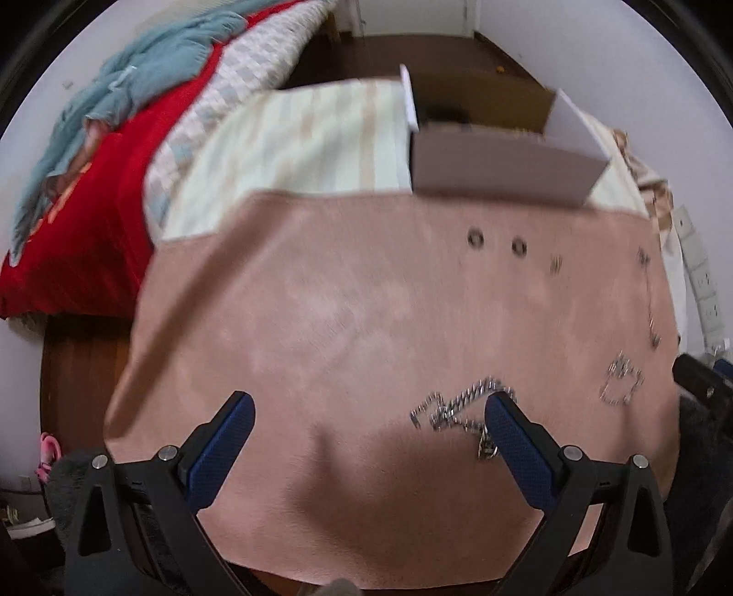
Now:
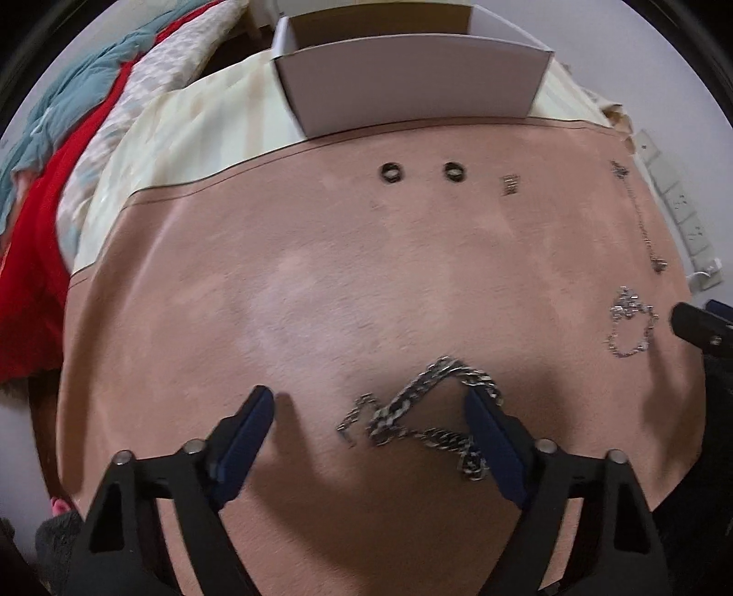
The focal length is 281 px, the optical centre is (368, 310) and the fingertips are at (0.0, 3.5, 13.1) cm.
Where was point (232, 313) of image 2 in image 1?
[337, 317]
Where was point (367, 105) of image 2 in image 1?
[466, 177]
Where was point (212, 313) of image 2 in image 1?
[318, 314]
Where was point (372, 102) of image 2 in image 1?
[471, 176]
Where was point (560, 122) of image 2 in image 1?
[605, 213]
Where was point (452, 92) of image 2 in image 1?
[530, 180]
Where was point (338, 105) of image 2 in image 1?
[446, 173]
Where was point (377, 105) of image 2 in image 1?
[473, 178]
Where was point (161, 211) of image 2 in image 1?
[280, 215]
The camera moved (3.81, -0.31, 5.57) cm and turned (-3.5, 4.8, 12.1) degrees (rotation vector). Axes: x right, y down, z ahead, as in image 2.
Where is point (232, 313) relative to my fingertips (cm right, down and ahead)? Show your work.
Same point in image 1: (337, 317)
Lens distortion: too large to triangulate
Depth ≈ 13.8 cm
Right of the camera ≈ -7.3 cm
Down from the camera ≈ 0.1 cm
From the fingertips = (right, down, depth) − fingertips = (-7.3, 0.1, 13.8) − (0.0, 3.5, 13.1) = (-7.3, -3.4, 0.7) cm
Between the fingers? no
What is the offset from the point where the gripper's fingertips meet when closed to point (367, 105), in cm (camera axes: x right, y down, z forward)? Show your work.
Same point in image 1: (466, 177)
Lens distortion: too large to triangulate
Depth ≈ 14.7 cm
Right of the camera ≈ 0.0 cm
Down from the camera ≈ -13.3 cm
From the fingertips = (right, down, depth) − fingertips = (0.0, -13.3, 14.7) − (0.0, 3.5, 13.1) = (0.0, -16.8, 1.6) cm
Between the fingers? no
